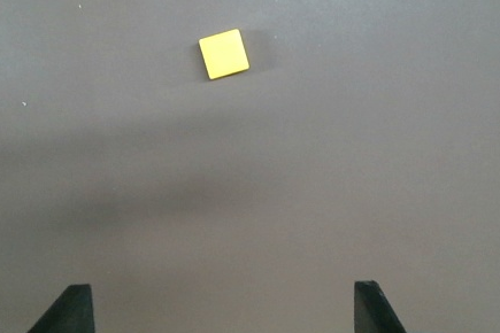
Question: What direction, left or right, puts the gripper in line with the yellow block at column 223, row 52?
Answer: To bring the tool in line with the yellow block at column 223, row 52, nudge it left.

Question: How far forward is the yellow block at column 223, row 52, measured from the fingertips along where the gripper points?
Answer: The approach depth from the fingertips to the yellow block at column 223, row 52 is about 15.9 inches.

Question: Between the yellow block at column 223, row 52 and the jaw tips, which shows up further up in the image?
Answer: The yellow block at column 223, row 52 is further up in the image.

